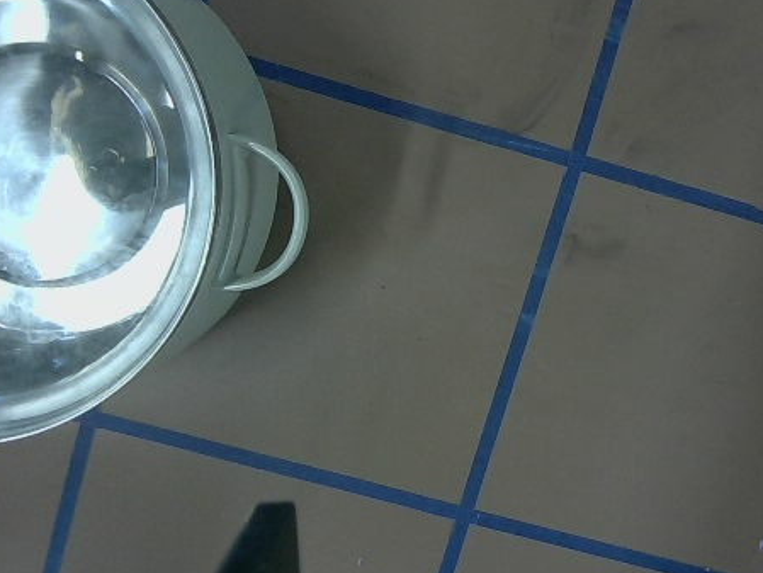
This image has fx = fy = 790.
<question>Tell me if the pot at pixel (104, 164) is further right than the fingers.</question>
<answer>No</answer>
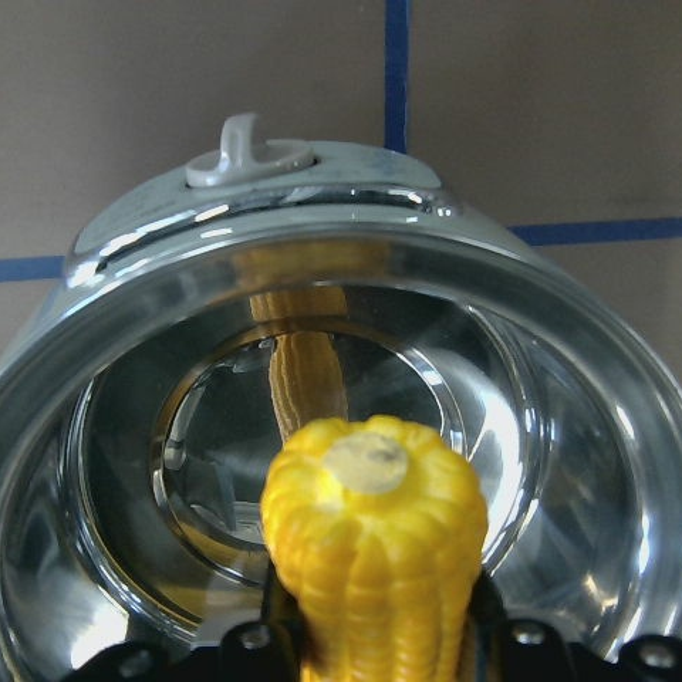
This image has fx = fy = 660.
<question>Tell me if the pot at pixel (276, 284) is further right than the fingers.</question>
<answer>No</answer>
